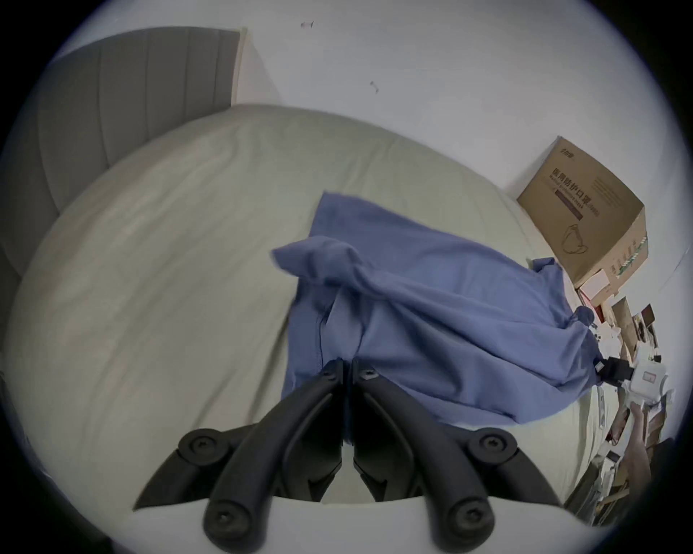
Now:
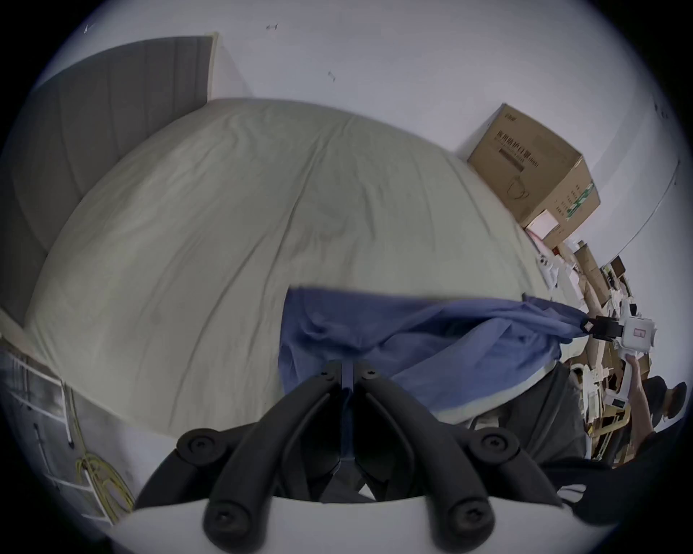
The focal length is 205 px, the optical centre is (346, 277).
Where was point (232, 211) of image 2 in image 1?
[177, 304]
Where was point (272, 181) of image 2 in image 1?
[262, 236]
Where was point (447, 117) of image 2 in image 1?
[500, 148]
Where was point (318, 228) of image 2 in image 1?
hidden
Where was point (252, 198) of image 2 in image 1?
[218, 274]
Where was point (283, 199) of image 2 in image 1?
[273, 284]
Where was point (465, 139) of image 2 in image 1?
[517, 175]
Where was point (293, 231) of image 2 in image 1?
[282, 374]
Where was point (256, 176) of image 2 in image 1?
[238, 222]
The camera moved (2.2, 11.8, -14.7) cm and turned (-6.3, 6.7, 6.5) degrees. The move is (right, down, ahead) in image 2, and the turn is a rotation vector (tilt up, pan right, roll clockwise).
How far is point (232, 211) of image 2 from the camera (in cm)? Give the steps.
In image 1: (177, 304)
Lens distortion: too large to triangulate
Estimated depth ≈ 25.6 cm
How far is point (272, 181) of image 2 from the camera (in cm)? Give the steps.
In image 1: (262, 236)
Lens distortion: too large to triangulate
Estimated depth ≈ 31.5 cm
